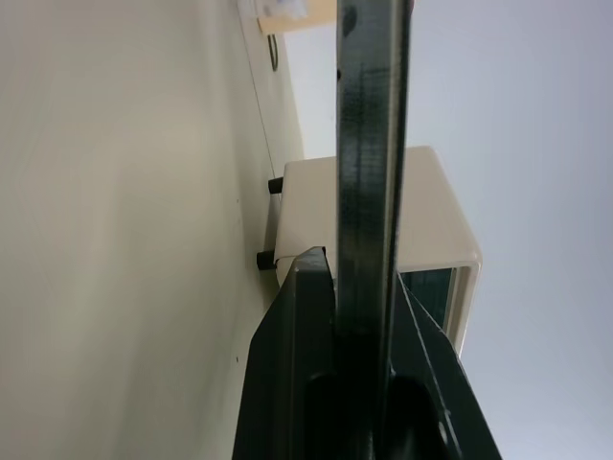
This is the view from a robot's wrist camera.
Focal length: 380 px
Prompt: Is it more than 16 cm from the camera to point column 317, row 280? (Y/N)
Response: N.

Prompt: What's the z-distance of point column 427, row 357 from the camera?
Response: 6.3 cm.

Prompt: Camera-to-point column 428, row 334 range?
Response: 6.7 cm.

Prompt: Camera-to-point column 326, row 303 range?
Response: 6.9 cm.

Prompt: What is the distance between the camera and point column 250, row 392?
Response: 6.0 cm.

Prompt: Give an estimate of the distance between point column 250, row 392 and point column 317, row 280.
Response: 2.4 cm.

